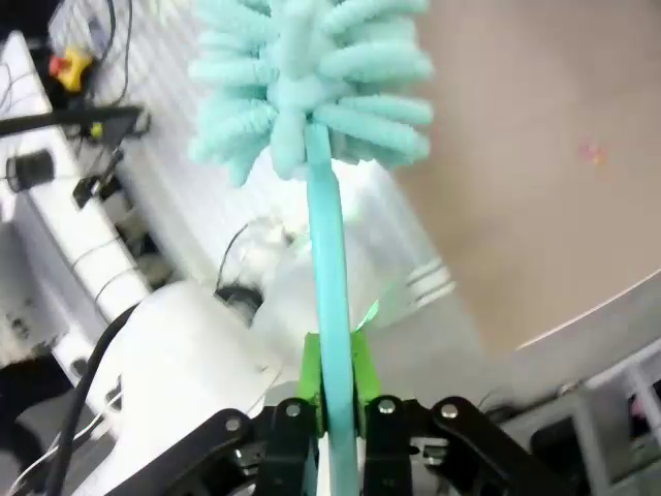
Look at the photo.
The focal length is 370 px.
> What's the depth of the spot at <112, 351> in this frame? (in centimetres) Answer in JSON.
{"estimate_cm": 76.5}
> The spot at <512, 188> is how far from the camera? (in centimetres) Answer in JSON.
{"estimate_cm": 37.6}
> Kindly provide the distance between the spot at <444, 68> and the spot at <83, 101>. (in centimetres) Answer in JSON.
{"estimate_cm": 77.7}
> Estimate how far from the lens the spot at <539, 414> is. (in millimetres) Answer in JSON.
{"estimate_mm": 1195}
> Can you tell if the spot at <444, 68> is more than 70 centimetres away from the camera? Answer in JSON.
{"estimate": false}
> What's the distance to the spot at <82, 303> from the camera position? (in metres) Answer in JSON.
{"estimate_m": 0.732}
